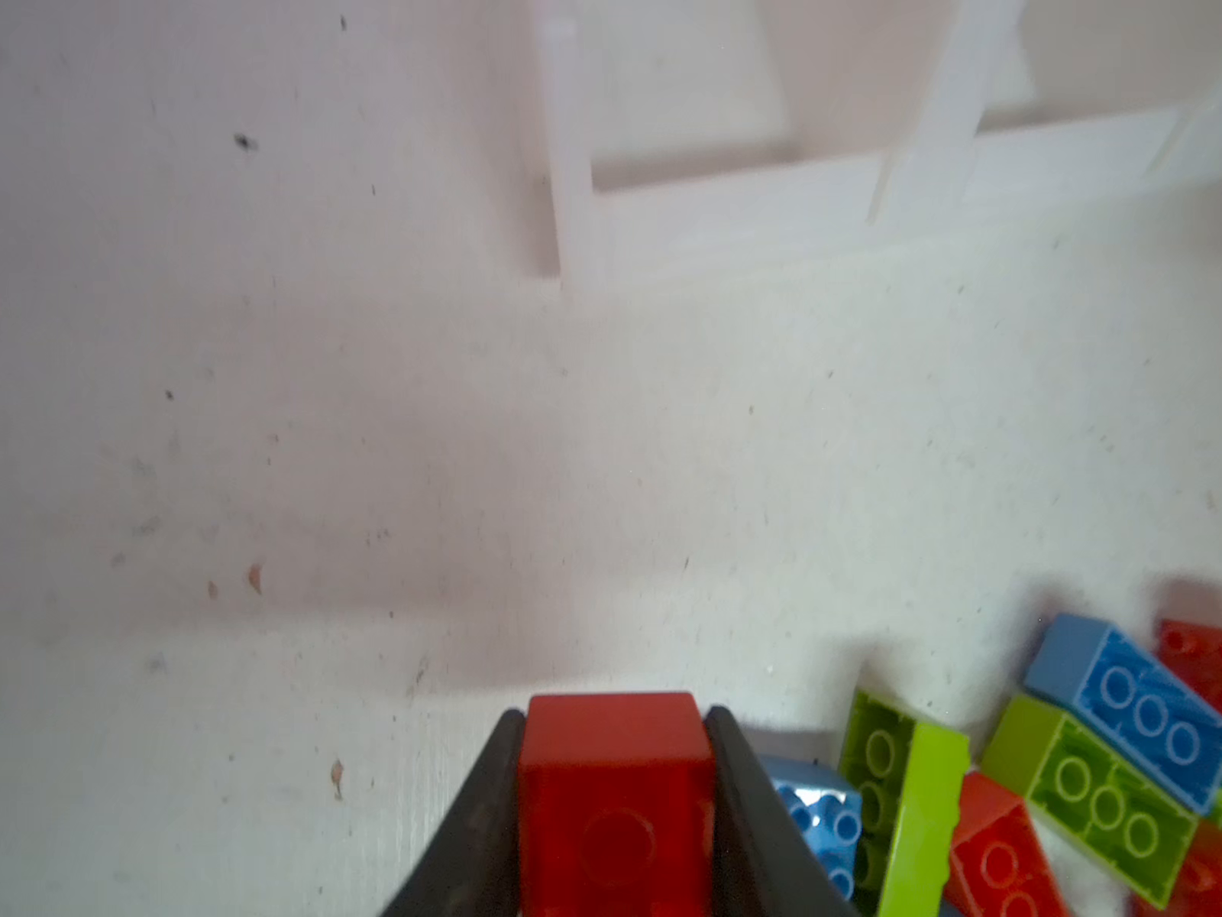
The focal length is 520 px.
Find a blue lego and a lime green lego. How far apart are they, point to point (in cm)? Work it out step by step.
Blue lego: at (1094, 673), depth: about 18.7 cm
Lime green lego: at (1048, 759), depth: about 18.3 cm
Offset in the image plane: about 3.4 cm
Depth offset = 18.7 - 18.3 = 0.4 cm
Straight-line distance = sqrt(offset in the image plane^2 + depth offset^2) = sqrt(3.4^2 + 0.4^2) = 3.4 cm
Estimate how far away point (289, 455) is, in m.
0.168
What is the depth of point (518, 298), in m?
0.184
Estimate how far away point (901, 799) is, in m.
0.158
